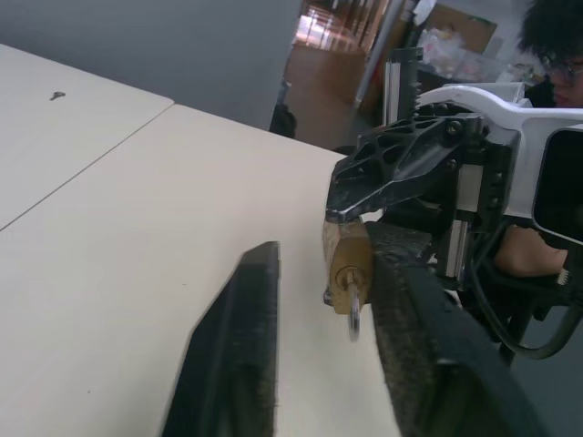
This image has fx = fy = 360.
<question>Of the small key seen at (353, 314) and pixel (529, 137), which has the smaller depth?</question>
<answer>Closer: the small key seen at (353, 314)</answer>
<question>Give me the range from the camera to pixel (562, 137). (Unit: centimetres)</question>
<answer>About 13.4 centimetres.</answer>
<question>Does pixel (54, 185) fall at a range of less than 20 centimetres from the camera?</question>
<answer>No</answer>
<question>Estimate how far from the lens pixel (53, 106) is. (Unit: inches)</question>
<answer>I'd say 17.8 inches.</answer>
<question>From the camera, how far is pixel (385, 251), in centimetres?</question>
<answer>Somewhere near 8.9 centimetres.</answer>
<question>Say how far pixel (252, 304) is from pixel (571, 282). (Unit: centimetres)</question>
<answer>Best guess: 15.3 centimetres.</answer>
